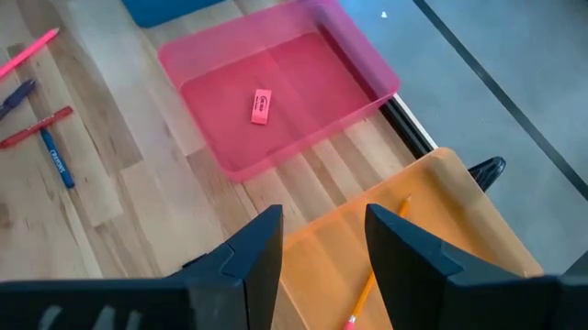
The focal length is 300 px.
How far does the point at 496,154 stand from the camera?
1.508 meters

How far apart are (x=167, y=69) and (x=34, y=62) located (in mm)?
192

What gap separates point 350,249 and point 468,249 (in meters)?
0.160

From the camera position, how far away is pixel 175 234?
0.343m

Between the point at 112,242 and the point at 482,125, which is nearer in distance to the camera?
the point at 112,242

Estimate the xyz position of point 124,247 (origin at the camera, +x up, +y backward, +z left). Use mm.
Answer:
(-91, -330, 196)

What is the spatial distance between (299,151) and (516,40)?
2115mm

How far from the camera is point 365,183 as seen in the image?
15.84 inches

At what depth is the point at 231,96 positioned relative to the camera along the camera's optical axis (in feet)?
1.362

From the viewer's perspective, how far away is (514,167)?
1499 mm

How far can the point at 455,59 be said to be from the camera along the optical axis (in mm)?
1695

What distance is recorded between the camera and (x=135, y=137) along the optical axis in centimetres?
37.4

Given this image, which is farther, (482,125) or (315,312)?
(482,125)

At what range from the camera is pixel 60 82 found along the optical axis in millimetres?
382

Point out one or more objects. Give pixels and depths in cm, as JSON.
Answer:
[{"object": "orange pencil", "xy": [361, 301], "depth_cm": 34.4}, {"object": "pink eraser", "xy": [262, 104], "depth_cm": 40.9}, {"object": "orange bin", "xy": [452, 215], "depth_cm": 39.9}]

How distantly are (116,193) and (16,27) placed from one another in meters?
0.279

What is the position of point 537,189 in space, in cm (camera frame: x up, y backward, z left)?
(-11.8, -147.4, -119.2)

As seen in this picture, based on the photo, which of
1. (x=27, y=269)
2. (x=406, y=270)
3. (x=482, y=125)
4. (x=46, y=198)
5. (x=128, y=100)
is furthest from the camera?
(x=482, y=125)
